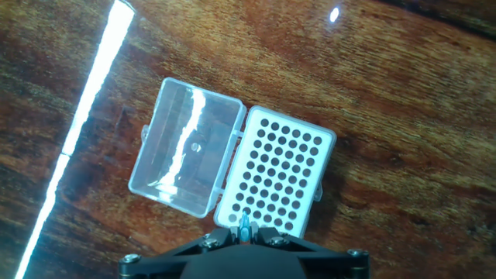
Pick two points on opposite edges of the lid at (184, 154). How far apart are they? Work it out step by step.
Real span ≈ 12.9 cm
Opposite edges: (168, 205), (205, 90)
Apparent span = √((205 - 168)² + (205 - 90)²) = 121 px
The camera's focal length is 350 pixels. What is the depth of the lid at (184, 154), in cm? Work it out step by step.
Depth = focal length × real span / apparent span = 350 × 12.9 / 121 = 37.3 cm
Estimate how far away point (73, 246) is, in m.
0.40
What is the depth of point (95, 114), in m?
0.39
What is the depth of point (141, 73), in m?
0.39
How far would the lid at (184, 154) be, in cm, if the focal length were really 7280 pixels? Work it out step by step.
Depth = focal length × real span / apparent span = 7280 × 12.9 / 121 = 776.1 cm
